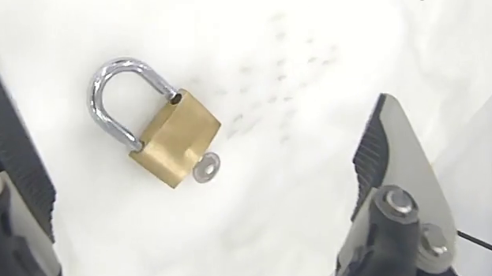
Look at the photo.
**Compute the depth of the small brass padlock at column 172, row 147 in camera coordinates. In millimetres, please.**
203mm

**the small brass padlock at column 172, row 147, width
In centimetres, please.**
4.5cm

